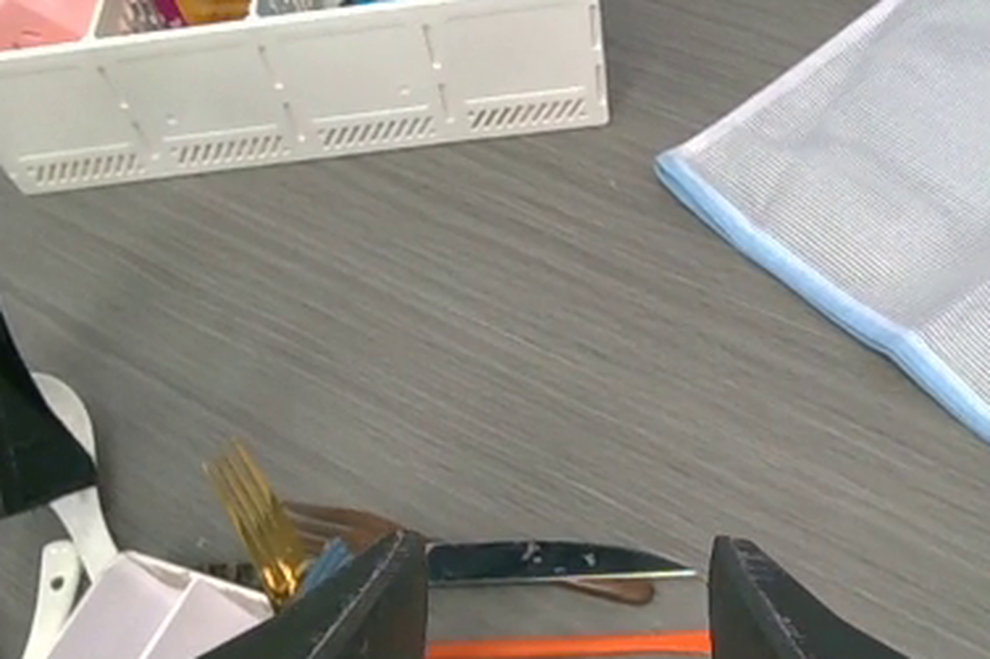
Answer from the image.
Of the white divided box at x=305, y=80 and the fork at x=277, y=573, the manipulator's fingertips sit nearer to the fork.
